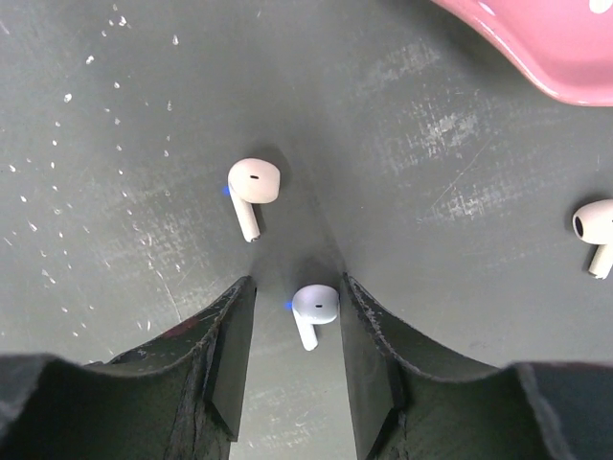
- How far are the gripper fingertips from the white stem at 601,264? A rough figure will do.
- About 4 in.
- you're the gripper. is the white earbud at 254,179 less than 3 in from your fingertips?
- Yes.
